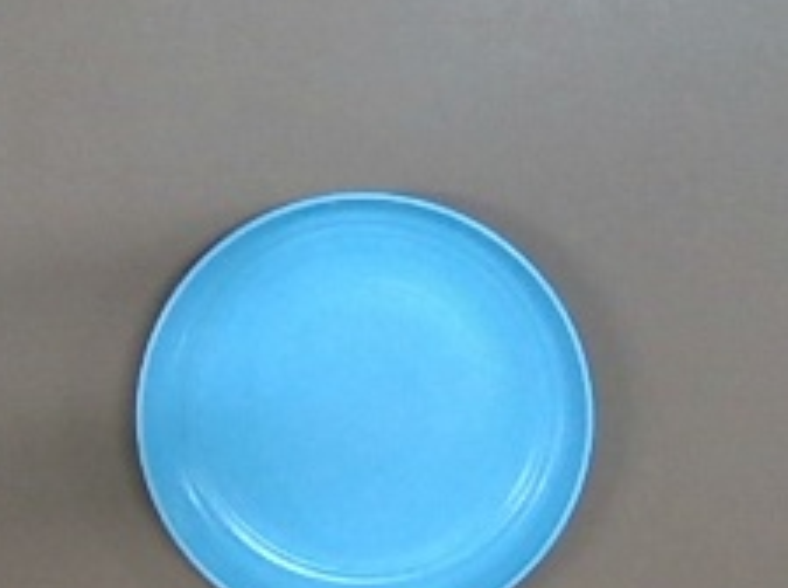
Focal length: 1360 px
Quick check: width of the blue plate?
=> around 7.8 inches
